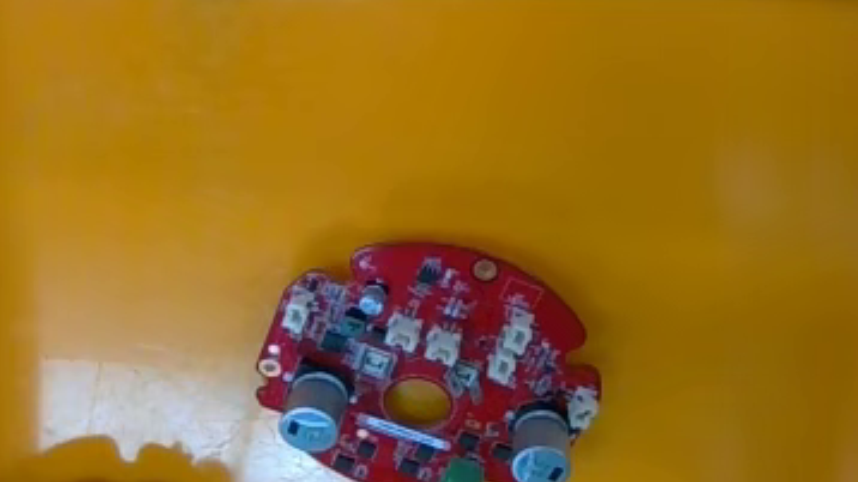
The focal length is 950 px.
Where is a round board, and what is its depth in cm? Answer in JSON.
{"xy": [425, 363], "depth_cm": 25.4}
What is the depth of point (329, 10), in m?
0.231
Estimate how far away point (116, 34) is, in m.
0.232
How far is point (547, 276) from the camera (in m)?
0.257
